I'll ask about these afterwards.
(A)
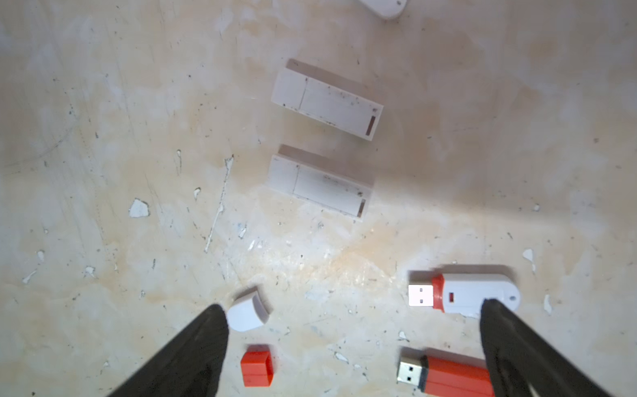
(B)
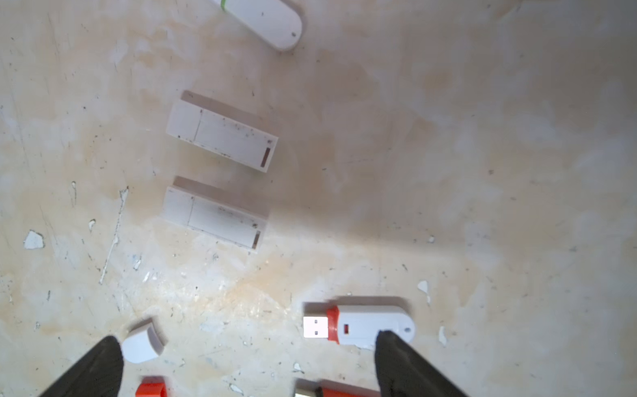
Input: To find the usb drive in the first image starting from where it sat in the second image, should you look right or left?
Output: Right
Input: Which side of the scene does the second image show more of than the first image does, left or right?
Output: Right
